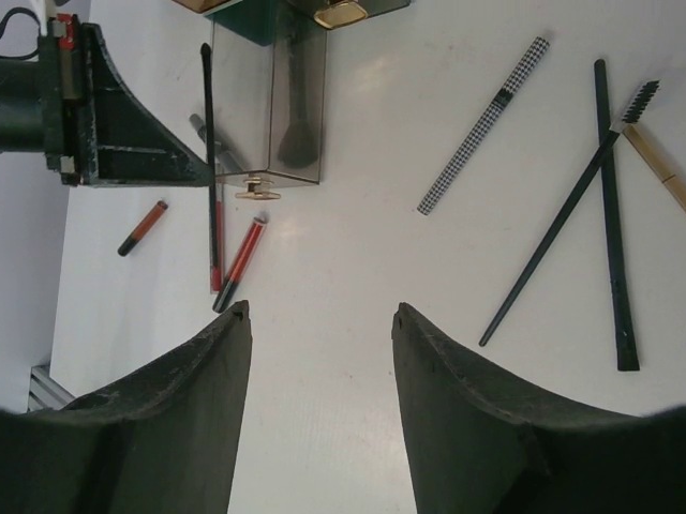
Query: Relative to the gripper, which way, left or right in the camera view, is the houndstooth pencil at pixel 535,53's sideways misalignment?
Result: right
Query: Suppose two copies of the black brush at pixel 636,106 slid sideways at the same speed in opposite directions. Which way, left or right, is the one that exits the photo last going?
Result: left
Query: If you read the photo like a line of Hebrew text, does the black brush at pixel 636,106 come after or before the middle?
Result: before
